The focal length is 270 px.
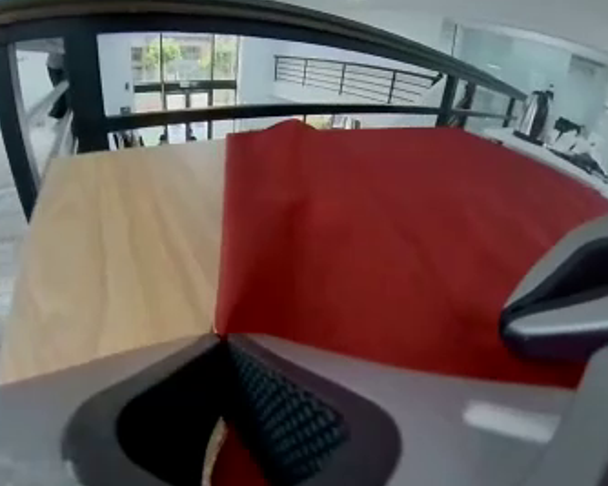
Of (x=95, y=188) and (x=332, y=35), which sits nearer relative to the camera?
(x=95, y=188)

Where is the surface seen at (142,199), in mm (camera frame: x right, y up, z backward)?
(-168, 43, -253)

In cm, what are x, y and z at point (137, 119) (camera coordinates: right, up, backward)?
(-30.9, 23.6, -42.2)

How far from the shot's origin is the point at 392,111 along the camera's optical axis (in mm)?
956

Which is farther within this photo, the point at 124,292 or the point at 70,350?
the point at 124,292

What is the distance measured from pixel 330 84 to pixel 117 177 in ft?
24.243

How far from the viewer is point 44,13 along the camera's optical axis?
20.1 cm

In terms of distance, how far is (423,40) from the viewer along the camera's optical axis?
4963 millimetres

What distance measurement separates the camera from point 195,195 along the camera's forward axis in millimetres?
281

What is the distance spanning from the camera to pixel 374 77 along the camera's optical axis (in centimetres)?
577.1

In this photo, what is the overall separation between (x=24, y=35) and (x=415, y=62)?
1.094 metres

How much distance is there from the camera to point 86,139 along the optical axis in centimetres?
37.1

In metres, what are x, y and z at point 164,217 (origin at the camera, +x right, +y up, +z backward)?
(-0.131, 0.022, -0.239)

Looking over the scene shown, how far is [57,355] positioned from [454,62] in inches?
57.09

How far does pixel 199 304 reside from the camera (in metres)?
0.175

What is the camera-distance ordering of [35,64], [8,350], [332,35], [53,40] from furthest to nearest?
[35,64] > [332,35] > [53,40] > [8,350]

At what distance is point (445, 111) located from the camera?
121.1 centimetres

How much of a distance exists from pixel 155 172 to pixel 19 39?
34.1cm

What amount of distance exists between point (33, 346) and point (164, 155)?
0.316m

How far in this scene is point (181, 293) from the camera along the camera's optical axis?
0.179 m

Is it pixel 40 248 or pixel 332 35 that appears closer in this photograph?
pixel 40 248

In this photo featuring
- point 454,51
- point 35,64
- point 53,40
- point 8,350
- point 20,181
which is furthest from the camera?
point 454,51

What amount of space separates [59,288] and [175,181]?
0.191 m
